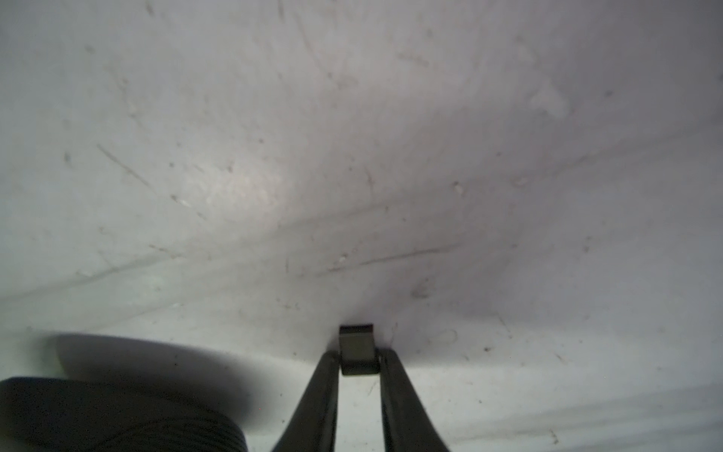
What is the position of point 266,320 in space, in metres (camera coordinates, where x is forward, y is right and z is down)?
(0.089, -0.032, 0.033)

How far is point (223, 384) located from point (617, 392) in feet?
0.546

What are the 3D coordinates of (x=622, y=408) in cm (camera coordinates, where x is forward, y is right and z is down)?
(11.2, 11.8, 7.8)

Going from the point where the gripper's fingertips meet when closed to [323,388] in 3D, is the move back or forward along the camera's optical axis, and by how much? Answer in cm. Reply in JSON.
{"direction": "back", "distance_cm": 2.1}

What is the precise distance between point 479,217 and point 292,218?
51 mm

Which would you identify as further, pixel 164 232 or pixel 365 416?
pixel 365 416

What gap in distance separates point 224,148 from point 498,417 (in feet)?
0.495

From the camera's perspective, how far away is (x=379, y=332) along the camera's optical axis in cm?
9.1

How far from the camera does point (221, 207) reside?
2.68 inches

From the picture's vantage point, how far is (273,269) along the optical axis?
0.078m

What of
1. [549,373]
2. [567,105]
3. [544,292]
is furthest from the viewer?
[549,373]

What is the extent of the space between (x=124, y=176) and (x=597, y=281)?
0.451 feet

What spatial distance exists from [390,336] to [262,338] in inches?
1.85

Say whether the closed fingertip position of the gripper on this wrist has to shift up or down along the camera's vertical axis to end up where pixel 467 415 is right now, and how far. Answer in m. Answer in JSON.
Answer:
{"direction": "down", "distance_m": 0.033}

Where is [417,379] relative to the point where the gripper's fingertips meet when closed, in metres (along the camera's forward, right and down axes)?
(0.009, 0.024, 0.010)

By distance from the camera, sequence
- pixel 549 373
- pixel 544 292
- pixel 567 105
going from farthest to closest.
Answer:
1. pixel 549 373
2. pixel 544 292
3. pixel 567 105

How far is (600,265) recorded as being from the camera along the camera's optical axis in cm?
7.6

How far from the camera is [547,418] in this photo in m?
0.117

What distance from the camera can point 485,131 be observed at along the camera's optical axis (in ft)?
0.191

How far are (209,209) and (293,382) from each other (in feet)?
0.253

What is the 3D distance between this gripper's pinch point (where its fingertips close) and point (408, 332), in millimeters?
23

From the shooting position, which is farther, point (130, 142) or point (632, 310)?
point (632, 310)

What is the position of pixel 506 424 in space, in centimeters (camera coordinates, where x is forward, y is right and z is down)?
(12.0, 7.1, 9.1)

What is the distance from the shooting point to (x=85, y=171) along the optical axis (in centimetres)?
6.4

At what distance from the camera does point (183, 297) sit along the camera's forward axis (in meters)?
0.084

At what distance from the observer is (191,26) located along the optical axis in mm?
50

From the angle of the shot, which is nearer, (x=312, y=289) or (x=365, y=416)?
(x=312, y=289)
